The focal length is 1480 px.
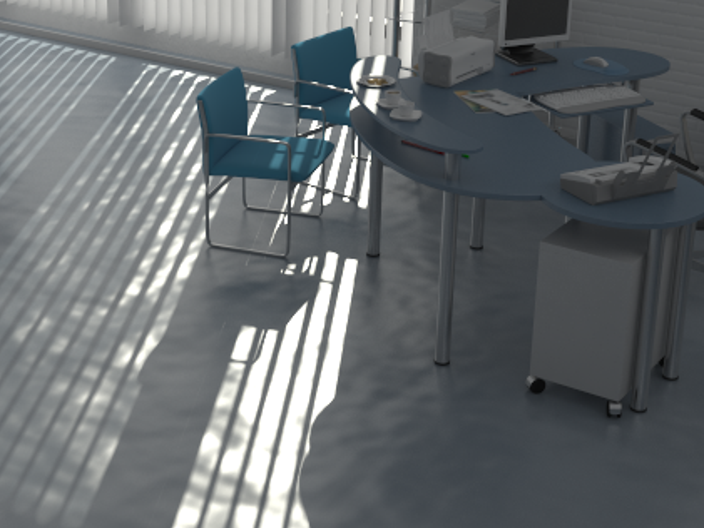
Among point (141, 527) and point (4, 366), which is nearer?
point (141, 527)

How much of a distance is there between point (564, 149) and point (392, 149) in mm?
670

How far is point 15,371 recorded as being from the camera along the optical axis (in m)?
5.57

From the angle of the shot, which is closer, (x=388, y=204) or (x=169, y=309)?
(x=169, y=309)

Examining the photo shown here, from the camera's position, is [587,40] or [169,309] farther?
[587,40]

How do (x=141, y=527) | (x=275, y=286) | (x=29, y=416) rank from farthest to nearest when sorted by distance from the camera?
(x=275, y=286)
(x=29, y=416)
(x=141, y=527)

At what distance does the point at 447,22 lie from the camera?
667 centimetres

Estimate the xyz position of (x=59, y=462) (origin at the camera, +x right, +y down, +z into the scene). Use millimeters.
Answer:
(-985, 665, 5002)

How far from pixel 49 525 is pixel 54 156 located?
136 inches

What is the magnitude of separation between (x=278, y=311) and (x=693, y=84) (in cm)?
281

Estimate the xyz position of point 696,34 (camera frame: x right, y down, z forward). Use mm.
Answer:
(1754, -1173, 7563)

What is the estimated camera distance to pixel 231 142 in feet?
22.3

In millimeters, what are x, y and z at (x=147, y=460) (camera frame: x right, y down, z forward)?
(-690, 662, 5031)

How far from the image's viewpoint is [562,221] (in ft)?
23.3

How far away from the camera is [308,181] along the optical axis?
7516 millimetres

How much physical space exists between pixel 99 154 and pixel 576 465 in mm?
3645

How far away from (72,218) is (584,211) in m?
2.79

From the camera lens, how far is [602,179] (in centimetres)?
523

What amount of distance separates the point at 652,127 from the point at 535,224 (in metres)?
0.73

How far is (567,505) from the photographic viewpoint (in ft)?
16.0

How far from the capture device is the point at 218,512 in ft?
15.6

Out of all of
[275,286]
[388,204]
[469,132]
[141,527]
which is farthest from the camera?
[388,204]

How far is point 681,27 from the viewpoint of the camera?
759cm
